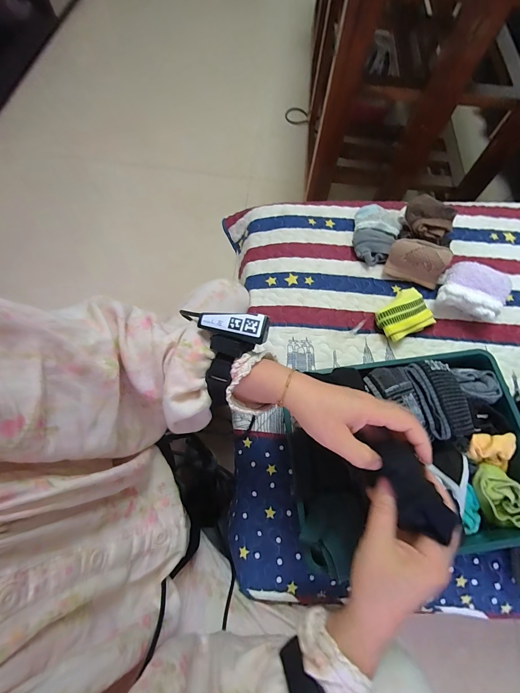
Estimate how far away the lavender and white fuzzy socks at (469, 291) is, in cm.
51.4
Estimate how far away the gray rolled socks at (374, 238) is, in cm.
59.1
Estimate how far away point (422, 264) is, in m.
0.52
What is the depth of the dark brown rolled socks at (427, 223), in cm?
55.3
